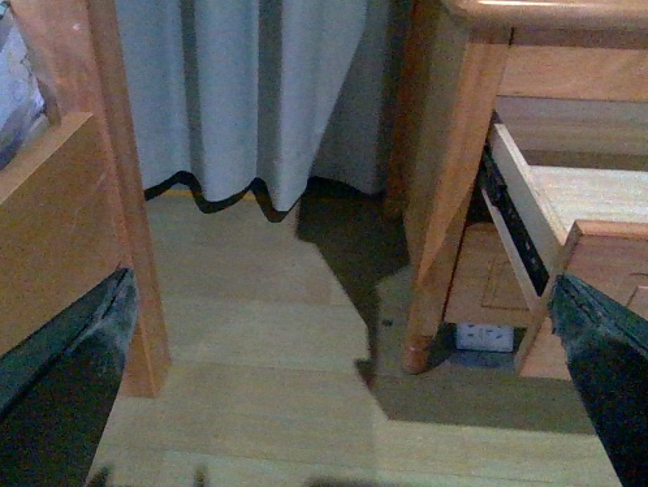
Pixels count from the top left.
How much distance separates the camera from the drawer located at [595, 223]? Use mm. Answer in JSON.
Answer:
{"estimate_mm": 312}
Find the left/right offset of the drawer located at [595, 223] relative to the tips of the gripper. Use mm. Answer in JSON. Positive means right.
Answer:
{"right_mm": 173}
